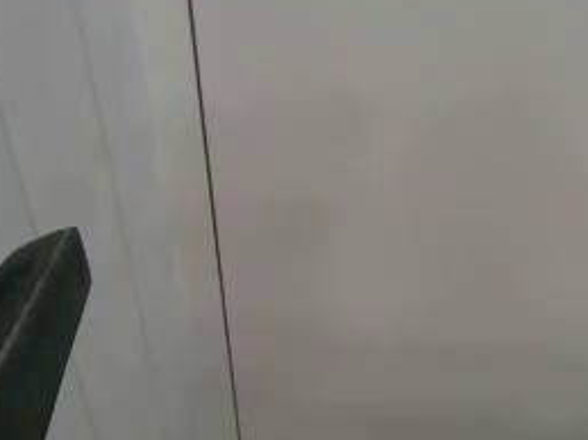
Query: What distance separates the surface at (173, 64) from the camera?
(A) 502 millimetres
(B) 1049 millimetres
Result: A
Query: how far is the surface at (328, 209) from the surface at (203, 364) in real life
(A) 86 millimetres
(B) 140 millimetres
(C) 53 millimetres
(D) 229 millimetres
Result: D
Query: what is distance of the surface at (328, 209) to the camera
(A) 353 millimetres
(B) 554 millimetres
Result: B
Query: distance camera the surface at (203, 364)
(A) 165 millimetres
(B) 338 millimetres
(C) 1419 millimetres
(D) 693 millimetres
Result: D
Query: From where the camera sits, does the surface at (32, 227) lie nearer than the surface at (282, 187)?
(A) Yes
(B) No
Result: A
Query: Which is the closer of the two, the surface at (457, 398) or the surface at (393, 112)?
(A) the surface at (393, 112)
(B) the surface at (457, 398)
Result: A
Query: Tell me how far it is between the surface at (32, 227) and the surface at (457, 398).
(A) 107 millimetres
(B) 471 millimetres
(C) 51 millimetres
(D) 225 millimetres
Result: B
